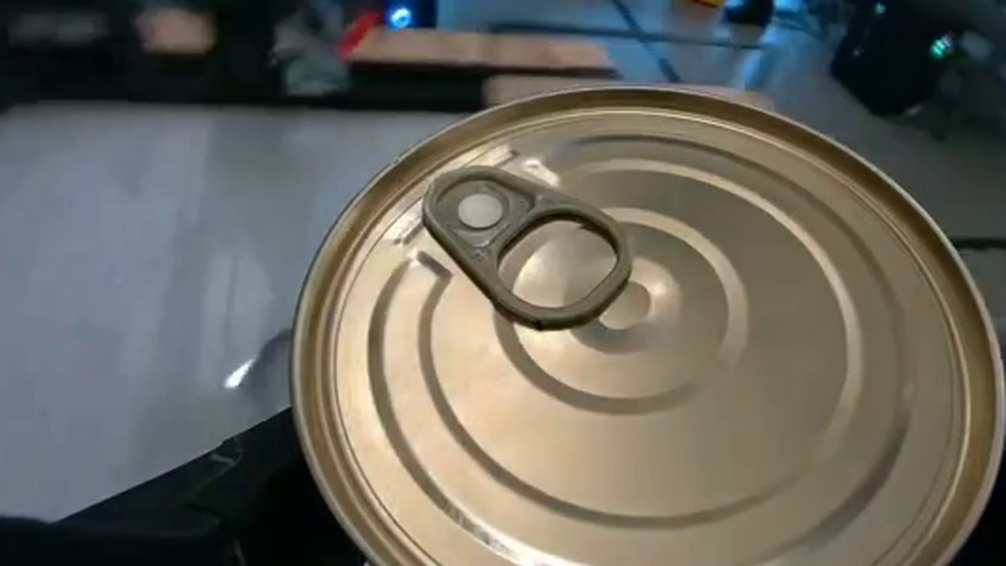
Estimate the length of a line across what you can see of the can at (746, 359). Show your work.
Physical size ≈ 9.3 cm
Edge pixels: (292, 359), (999, 359)
Apparent size = 999 - 292 = 707 px
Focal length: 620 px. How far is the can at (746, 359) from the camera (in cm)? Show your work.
Distance from the camera = focal length × physical size / apparent size = 620 × 9.3 / 707 = 8.2 cm
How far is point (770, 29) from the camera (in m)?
3.379
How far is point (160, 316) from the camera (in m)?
0.386
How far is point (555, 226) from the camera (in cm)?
9.7
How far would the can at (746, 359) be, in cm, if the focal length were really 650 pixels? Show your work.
Distance from the camera = focal length × physical size / apparent size = 650 × 9.3 / 707 = 8.6 cm
